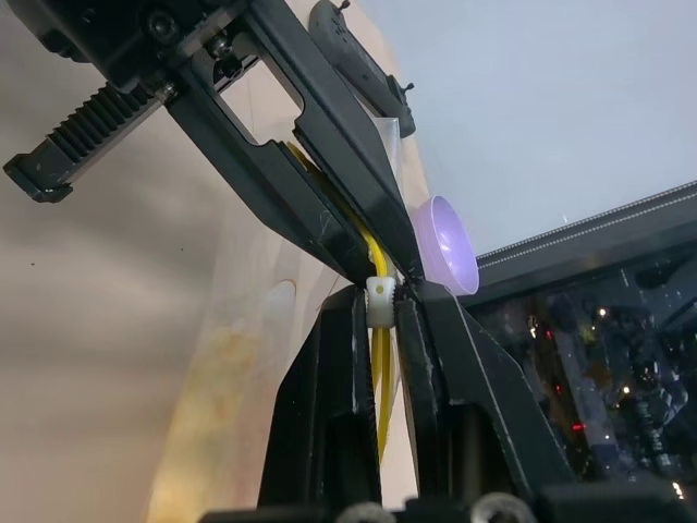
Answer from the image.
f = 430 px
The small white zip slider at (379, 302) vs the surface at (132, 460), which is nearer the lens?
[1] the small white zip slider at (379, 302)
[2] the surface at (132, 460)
[1]
